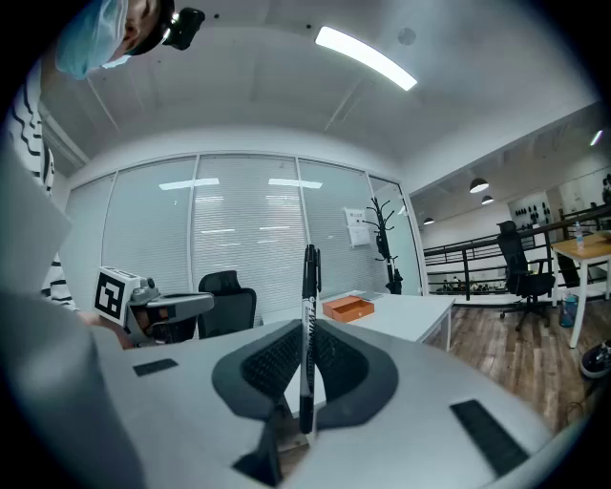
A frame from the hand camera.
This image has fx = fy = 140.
distance from camera to the black pen at pixel (307, 296)	0.11m
distance from the black pen at pixel (307, 296) to point (427, 167)	3.20m
lens-to-point (311, 234) distance	1.51m
point (244, 202) depth (from camera)	1.31m
point (364, 158) depth	2.12m
